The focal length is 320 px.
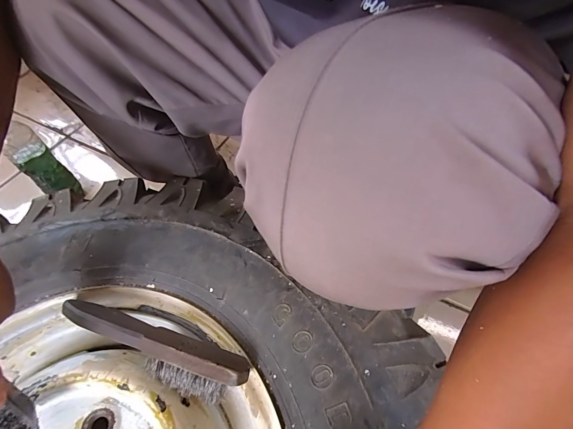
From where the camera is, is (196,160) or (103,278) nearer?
(103,278)

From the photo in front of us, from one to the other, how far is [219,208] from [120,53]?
20.7 cm

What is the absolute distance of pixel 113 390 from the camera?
34.2cm

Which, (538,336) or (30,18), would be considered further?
(30,18)

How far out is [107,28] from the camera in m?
0.26

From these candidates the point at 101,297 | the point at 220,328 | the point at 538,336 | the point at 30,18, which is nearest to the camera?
the point at 538,336

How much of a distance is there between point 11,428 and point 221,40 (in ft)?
1.47

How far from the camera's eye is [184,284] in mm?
376

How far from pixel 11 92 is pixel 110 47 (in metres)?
0.10

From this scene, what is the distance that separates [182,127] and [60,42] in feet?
0.38

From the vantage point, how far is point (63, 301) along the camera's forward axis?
389mm

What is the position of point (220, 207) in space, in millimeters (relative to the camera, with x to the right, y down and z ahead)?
(-87, -9, 427)

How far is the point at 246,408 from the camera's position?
34.2cm

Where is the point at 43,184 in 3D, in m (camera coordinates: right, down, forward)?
(-0.491, -0.061, 0.650)

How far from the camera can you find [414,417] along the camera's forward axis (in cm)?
27.5

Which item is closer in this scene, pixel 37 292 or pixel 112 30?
pixel 112 30

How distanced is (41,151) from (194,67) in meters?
0.50

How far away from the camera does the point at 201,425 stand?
1.061 ft

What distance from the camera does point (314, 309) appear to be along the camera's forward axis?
1.074 feet

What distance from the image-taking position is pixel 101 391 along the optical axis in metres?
0.34

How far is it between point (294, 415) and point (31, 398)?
278 mm

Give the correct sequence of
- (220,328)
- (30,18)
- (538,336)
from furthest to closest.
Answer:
(220,328) > (30,18) > (538,336)

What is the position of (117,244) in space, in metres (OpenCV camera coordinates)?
(-0.210, 0.037, 0.399)
